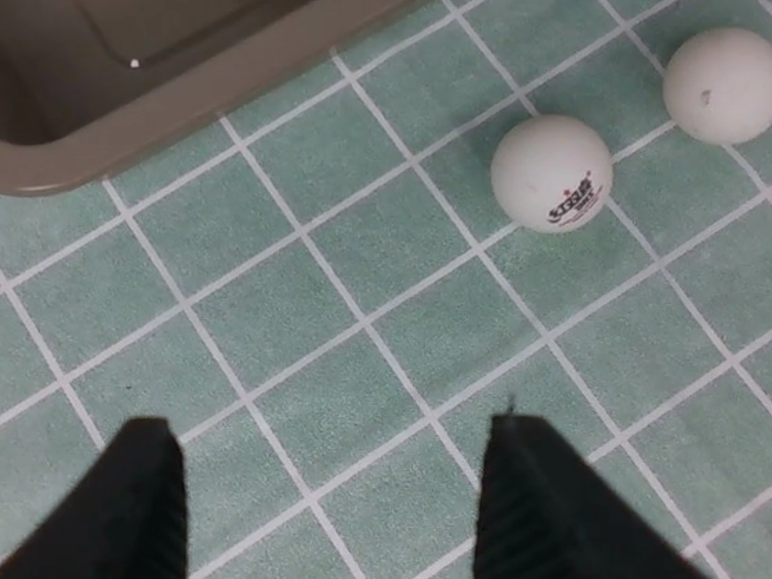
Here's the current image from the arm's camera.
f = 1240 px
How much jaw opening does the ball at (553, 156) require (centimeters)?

About 3.9cm.

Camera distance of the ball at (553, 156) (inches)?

About 16.0in.

